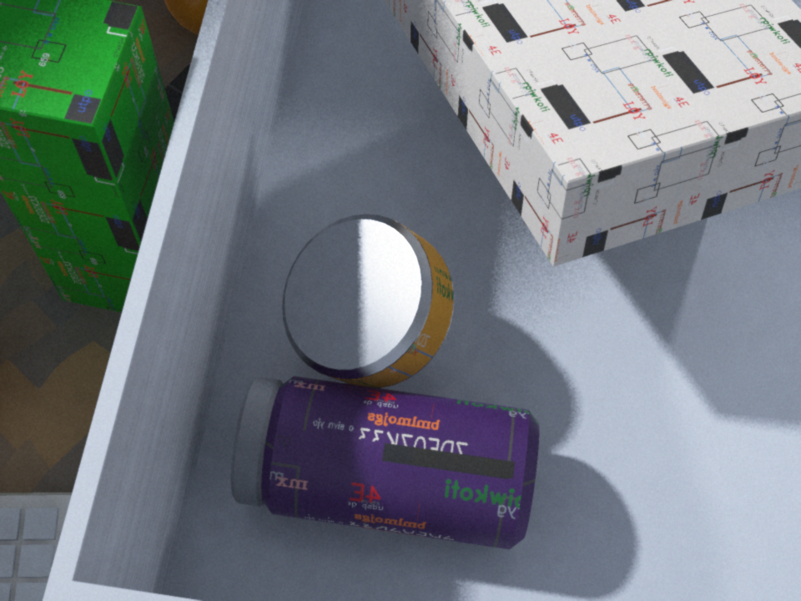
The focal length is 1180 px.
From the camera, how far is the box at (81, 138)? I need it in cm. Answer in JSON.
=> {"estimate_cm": 50.2}
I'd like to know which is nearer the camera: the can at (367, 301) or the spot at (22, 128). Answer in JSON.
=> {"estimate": "spot at (22, 128)"}
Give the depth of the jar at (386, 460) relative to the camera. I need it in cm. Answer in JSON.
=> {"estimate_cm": 56.0}
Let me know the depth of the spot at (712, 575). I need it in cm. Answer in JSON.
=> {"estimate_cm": 60.6}
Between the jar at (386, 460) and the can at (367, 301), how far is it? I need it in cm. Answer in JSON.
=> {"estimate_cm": 7.9}
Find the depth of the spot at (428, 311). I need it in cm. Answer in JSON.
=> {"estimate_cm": 57.1}
